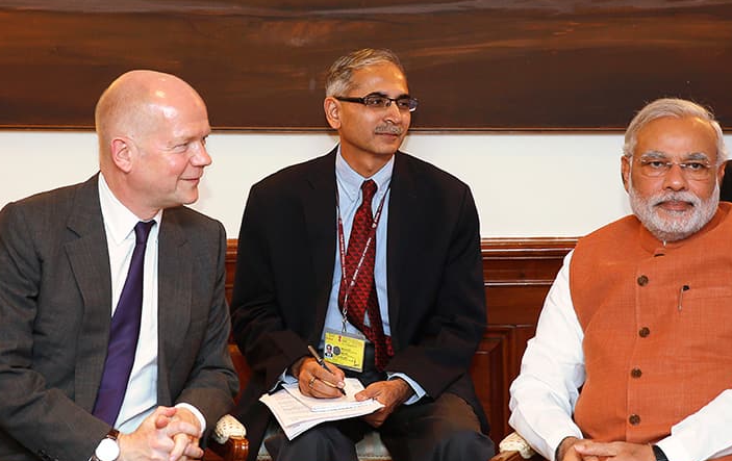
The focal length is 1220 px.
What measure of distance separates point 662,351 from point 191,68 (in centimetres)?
211

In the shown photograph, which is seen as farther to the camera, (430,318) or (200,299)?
(430,318)

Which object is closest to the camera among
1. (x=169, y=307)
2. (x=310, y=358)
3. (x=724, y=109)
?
(x=169, y=307)

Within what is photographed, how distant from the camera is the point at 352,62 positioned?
164 inches

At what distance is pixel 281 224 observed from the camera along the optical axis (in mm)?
4122

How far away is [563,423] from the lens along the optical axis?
324cm

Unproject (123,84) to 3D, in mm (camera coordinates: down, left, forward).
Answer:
(-378, 629, 3193)

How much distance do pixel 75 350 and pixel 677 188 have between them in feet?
5.42

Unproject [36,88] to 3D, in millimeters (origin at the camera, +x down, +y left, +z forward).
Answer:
(-511, 1188, 4457)

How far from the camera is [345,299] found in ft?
13.2

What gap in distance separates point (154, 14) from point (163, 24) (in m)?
0.05

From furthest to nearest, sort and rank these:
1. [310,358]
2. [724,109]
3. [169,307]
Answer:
[724,109] > [310,358] > [169,307]

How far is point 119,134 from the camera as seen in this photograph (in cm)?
317

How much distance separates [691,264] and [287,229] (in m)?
1.42

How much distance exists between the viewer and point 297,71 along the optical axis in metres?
4.49

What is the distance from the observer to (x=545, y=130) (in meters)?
4.57

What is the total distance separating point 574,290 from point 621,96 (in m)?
1.34

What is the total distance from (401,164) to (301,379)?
0.86 meters

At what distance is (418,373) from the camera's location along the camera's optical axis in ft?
12.6

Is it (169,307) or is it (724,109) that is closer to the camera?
(169,307)

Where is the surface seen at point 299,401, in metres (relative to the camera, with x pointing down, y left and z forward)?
(0.52, 0.20, 3.75)

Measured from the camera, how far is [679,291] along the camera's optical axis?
3.24m

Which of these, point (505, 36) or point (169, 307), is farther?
point (505, 36)
